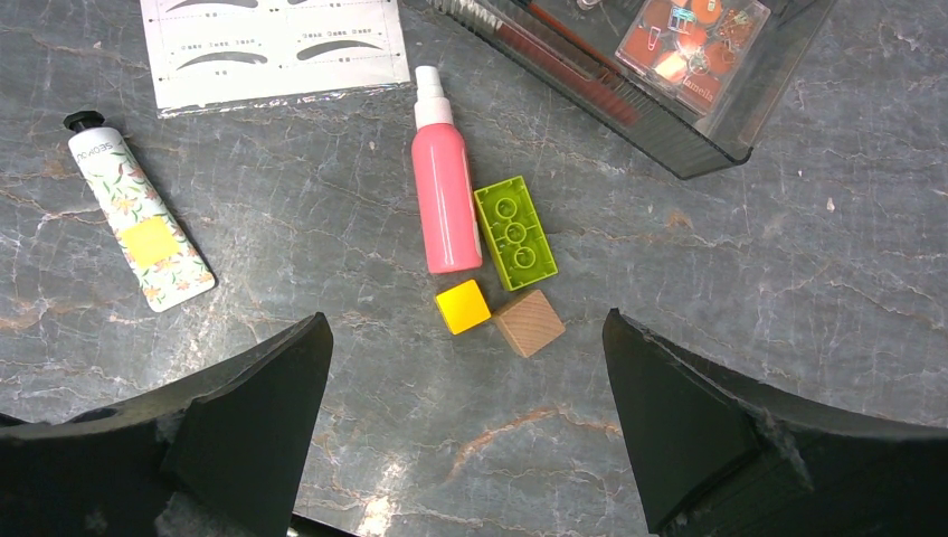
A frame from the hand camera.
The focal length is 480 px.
> Trimming the image from the bottom edge upward, which of the eyeshadow palette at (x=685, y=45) or the pink bottle at (x=439, y=151) stays visible longer? Answer in JSON.
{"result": "the eyeshadow palette"}
> Looking through the camera, which side of the pink bottle at (x=439, y=151) does the eyeshadow palette not sit on, right or left? Answer in JSON.
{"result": "left"}
> For someone standing across from the camera and looking straight back at it, is the pink bottle at (x=439, y=151) to the right or left of the eyeshadow palette? Answer in JSON.
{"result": "right"}
> Using the usual image convention with the origin at the top-left corner, which has a greater row index: the pink bottle at (x=439, y=151) or the eyeshadow palette? Answer in JSON.
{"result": "the pink bottle"}
